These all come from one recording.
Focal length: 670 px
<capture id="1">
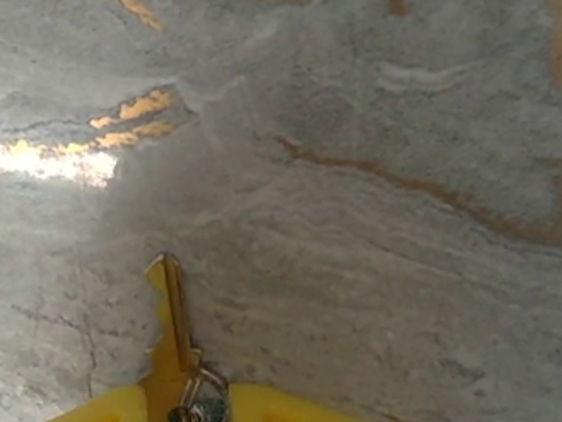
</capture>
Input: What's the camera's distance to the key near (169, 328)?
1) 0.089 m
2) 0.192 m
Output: 1) 0.089 m
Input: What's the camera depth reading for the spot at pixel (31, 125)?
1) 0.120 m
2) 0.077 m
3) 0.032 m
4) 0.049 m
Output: 2) 0.077 m
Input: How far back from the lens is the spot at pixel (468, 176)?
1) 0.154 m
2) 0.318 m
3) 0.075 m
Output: 3) 0.075 m
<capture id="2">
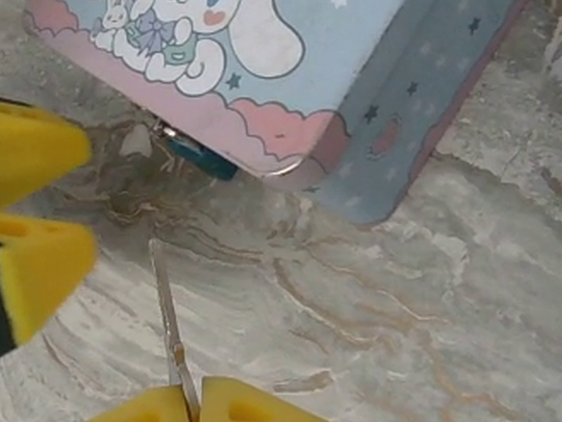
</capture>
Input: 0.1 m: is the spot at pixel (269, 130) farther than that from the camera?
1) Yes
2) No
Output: 1) Yes
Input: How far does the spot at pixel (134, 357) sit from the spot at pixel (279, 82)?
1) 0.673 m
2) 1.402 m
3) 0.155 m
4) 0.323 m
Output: 3) 0.155 m
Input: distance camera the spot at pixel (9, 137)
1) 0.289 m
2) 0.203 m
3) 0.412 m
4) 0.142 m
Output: 1) 0.289 m
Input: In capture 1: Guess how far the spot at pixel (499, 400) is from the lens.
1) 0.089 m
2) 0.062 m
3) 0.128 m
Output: 1) 0.089 m
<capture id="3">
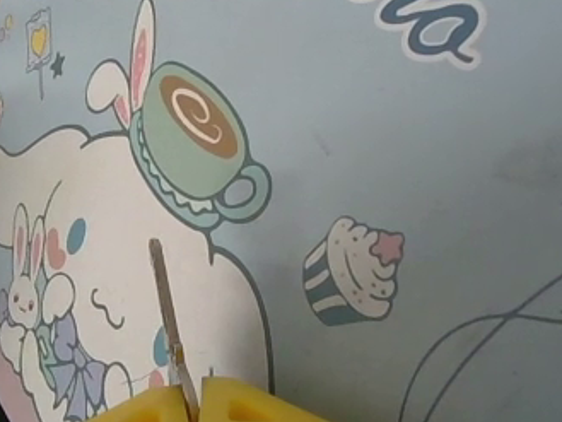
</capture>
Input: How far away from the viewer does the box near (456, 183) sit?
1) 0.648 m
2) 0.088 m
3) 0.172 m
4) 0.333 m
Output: 2) 0.088 m
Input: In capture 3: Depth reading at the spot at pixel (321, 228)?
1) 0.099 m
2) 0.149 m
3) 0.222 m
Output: 1) 0.099 m
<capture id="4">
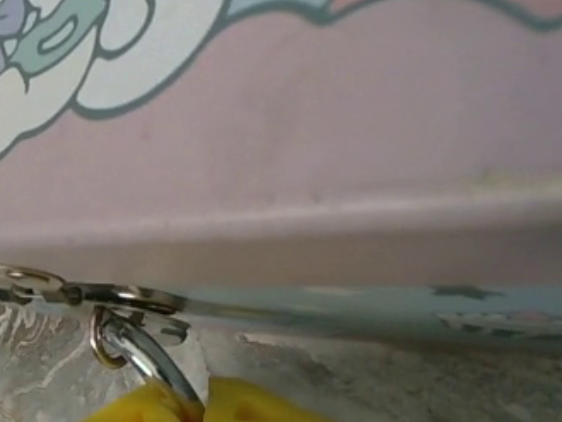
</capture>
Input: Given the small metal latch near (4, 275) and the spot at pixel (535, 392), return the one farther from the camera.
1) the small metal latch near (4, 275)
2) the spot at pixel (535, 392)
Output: 2) the spot at pixel (535, 392)
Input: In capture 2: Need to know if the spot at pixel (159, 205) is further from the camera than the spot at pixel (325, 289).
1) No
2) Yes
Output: 2) Yes
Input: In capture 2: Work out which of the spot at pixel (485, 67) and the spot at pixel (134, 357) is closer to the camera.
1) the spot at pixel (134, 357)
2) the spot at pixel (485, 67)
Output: 2) the spot at pixel (485, 67)
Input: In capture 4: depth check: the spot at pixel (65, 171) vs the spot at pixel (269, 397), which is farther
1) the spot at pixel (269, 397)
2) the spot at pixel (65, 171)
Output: 1) the spot at pixel (269, 397)
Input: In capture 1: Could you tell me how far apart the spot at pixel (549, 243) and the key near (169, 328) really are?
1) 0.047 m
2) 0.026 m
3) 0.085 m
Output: 1) 0.047 m
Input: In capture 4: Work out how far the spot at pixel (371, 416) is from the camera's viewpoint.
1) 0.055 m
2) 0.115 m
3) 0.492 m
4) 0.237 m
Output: 2) 0.115 m
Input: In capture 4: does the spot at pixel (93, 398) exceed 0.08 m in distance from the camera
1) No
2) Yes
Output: 2) Yes
